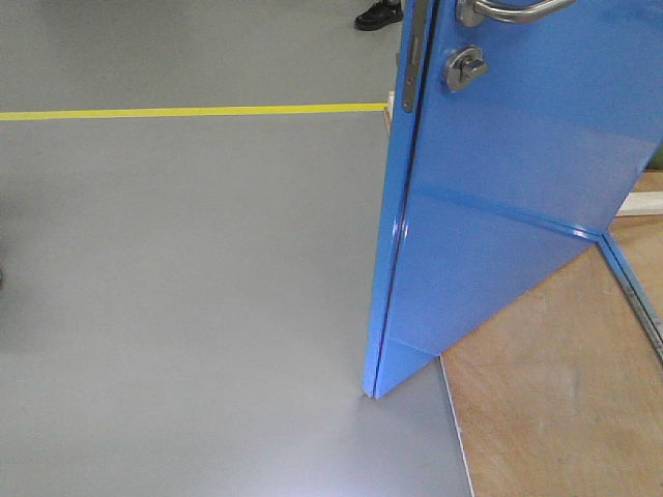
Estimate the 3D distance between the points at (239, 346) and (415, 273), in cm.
69.0
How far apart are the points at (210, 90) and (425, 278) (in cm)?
161.7
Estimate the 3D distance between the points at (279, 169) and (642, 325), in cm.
128.9
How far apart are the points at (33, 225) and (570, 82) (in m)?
1.70
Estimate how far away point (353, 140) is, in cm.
203.9
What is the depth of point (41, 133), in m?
2.05
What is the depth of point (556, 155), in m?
1.00
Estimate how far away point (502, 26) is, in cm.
63.2
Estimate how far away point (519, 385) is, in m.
1.34
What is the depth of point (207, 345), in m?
1.44
